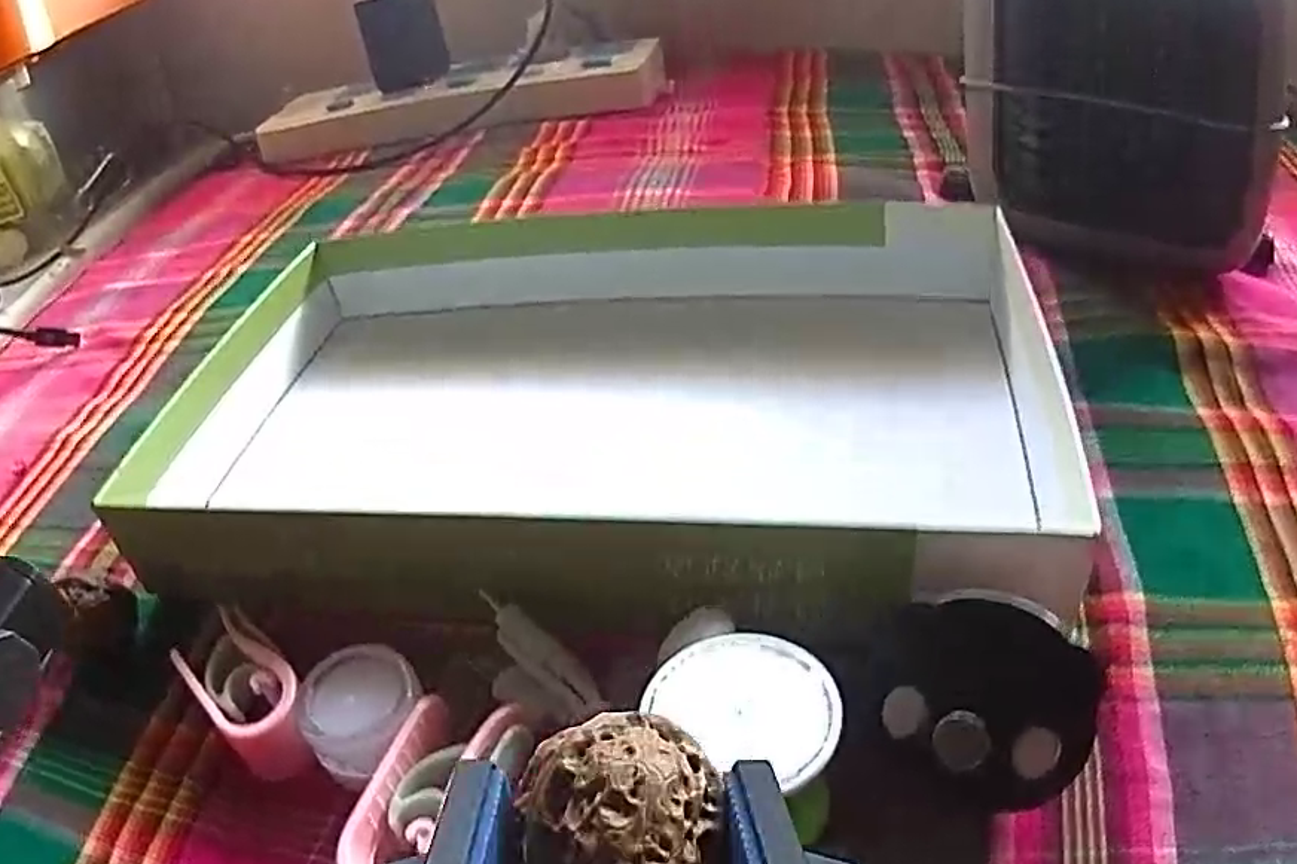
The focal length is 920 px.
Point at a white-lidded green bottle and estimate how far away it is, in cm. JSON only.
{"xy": [745, 714], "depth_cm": 15.1}
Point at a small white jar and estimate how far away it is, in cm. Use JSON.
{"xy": [359, 714], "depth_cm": 18.2}
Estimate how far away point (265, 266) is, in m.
0.400
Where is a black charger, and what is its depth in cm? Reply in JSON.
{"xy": [402, 34], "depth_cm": 48.3}
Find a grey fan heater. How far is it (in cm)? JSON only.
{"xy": [1125, 67], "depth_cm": 23.5}
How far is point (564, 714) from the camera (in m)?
0.187
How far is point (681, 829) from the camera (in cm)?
10.6
